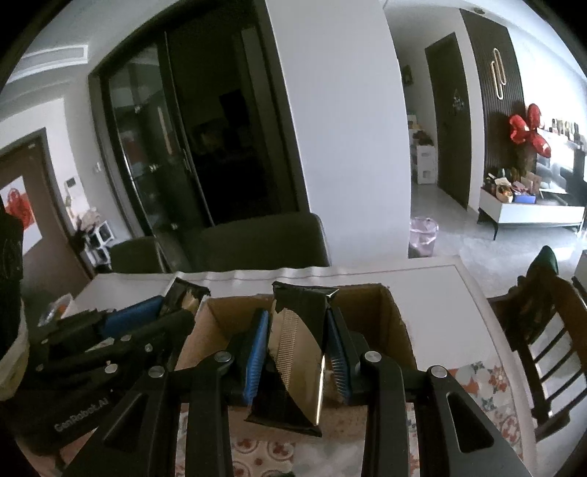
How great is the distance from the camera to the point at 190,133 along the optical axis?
1237mm

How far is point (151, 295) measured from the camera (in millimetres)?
575

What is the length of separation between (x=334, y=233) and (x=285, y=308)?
1270 mm

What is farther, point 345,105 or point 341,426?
point 345,105

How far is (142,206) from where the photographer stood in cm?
155.1

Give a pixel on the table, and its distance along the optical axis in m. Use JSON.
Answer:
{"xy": [440, 290], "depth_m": 0.394}

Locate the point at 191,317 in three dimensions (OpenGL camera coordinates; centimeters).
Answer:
(-6.7, -4.1, -12.9)

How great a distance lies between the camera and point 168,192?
1484 mm

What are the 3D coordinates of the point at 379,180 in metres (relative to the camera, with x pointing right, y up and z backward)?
(0.449, 0.395, -1.141)

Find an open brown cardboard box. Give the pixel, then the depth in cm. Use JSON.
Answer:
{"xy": [389, 316], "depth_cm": 23.6}

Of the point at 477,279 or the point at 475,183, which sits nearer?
the point at 477,279

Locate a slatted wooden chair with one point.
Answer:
[550,330]

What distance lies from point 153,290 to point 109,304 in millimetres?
213

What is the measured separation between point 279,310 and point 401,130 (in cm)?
121.4

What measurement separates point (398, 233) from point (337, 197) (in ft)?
1.495

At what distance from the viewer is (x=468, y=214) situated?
2.007 m

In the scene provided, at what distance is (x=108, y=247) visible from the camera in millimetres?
1535

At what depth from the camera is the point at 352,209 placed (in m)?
1.258

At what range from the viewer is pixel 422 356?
0.965 feet

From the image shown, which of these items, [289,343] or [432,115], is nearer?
[289,343]
